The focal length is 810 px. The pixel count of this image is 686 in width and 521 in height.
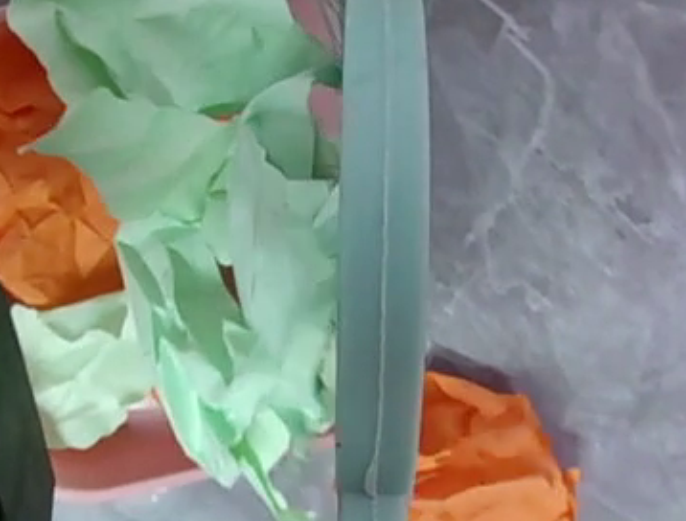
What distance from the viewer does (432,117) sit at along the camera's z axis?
24.2 cm

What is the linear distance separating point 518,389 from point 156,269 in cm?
13.9

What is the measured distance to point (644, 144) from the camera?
0.260 m

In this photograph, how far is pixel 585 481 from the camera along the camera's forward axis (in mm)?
290

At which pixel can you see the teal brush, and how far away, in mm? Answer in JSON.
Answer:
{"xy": [382, 225], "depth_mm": 77}

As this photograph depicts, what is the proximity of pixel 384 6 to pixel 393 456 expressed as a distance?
4.7 centimetres

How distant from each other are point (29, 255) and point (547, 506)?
7.64 inches

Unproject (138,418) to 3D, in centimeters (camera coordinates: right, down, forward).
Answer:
(-6.2, 4.8, 23.7)

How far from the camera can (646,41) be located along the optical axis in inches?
9.88

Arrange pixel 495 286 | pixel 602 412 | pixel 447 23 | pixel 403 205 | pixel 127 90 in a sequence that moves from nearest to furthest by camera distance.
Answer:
1. pixel 403 205
2. pixel 127 90
3. pixel 447 23
4. pixel 495 286
5. pixel 602 412

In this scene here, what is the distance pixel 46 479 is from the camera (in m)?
0.128

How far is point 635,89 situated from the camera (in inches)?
10.02

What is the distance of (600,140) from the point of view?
25.6 cm

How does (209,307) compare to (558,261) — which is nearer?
(209,307)

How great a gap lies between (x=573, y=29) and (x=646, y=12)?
0.097ft

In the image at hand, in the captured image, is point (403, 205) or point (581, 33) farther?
point (581, 33)

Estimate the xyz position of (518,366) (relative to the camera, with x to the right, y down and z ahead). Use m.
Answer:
(0.059, 0.036, 0.270)

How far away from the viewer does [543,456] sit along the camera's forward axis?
273mm

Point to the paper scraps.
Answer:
(190,225)
